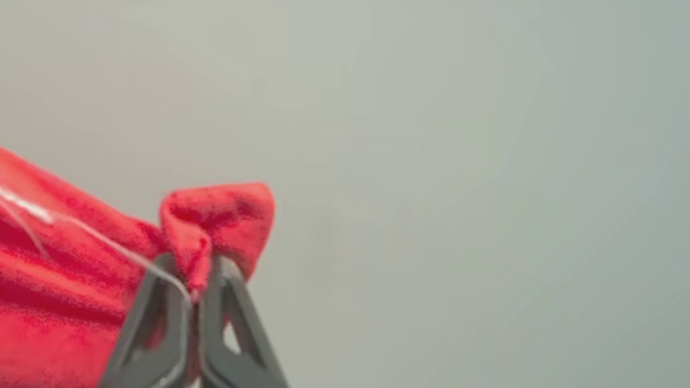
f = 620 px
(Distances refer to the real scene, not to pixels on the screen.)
1. How far do you reckon the spot at column 304, row 149 is from the spot at column 296, row 253? Reply in plain English.
approx 7.3 cm
2. In this photo, does the spot at column 524, row 70 lie less than 90 cm from the point the shot was taken from? Reply YES or NO.
YES
3. From the camera's point of view, is the spot at column 460, row 150 more than 30 cm away? Reply YES or NO.
YES
4. Let me know the depth of the spot at column 462, row 1. Reply in plain English.
39.6 cm or so.
5. Taking depth into account, what's the distance between the spot at column 460, row 150 and the spot at column 450, row 242? Reply in plain English.
~6.2 cm
